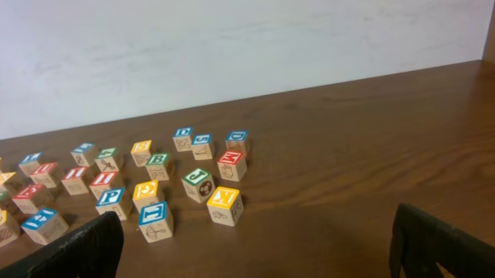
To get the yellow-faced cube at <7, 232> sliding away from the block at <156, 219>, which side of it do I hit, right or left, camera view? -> right
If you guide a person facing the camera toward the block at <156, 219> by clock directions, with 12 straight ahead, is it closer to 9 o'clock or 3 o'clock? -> 3 o'clock
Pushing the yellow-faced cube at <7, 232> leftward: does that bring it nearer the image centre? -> no
